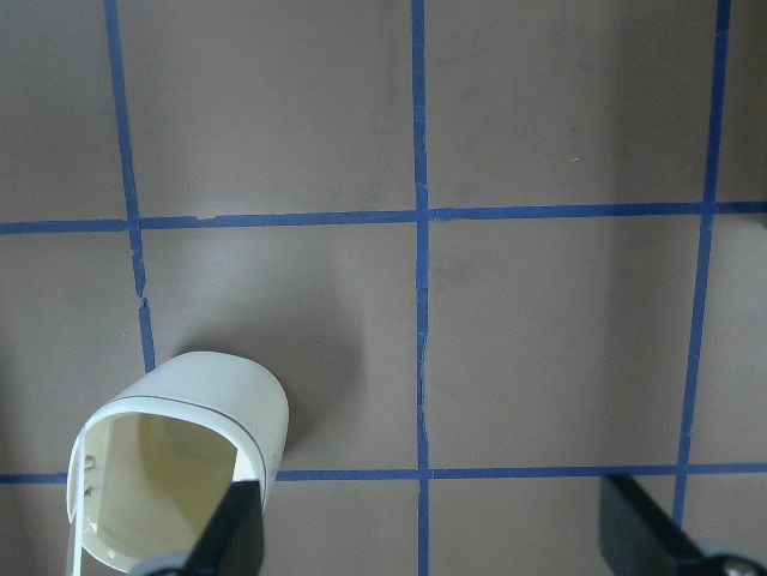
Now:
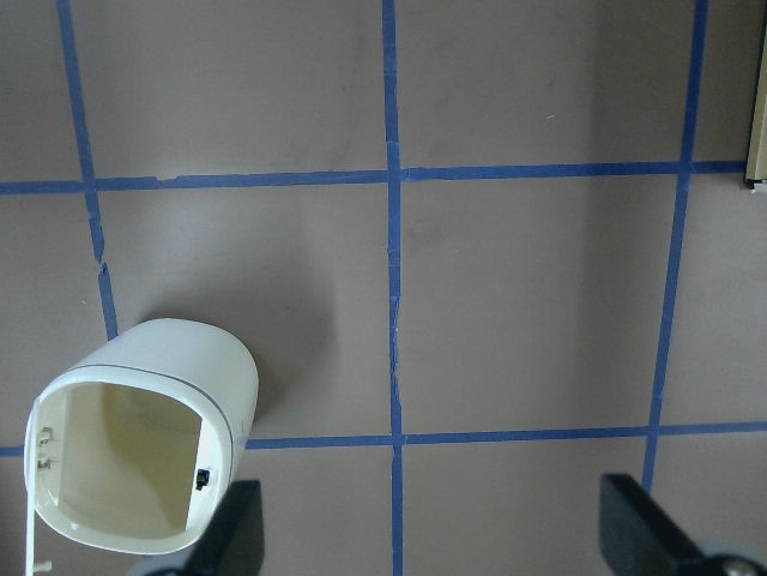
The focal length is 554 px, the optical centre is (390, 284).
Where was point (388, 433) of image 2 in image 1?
[415, 468]
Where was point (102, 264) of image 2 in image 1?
[143, 299]
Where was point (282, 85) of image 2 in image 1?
[317, 131]
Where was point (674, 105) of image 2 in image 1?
[696, 147]
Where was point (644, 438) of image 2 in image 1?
[673, 477]
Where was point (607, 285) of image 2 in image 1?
[632, 322]
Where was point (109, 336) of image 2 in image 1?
[147, 368]
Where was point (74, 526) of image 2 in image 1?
[112, 553]
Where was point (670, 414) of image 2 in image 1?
[699, 453]
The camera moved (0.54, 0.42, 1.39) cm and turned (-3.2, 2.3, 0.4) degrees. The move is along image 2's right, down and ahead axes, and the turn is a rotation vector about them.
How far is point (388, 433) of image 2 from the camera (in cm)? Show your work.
In image 1: (415, 468)
Lens distortion: small
Without the rotation = (415, 468) rotated by (3.2, -2.3, -0.4) degrees = (394, 434)
Parallax in x = 394 - 388 = 6 px, too small to triangulate
Depth by eye ≈ 50.7 cm
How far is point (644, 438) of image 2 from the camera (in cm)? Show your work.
In image 1: (673, 477)
Lens distortion: small
Without the rotation = (673, 477) rotated by (3.2, -2.3, -0.4) degrees = (642, 438)
Parallax in x = 642 - 644 = -2 px, too small to triangulate
Depth by eye ≈ 51.4 cm
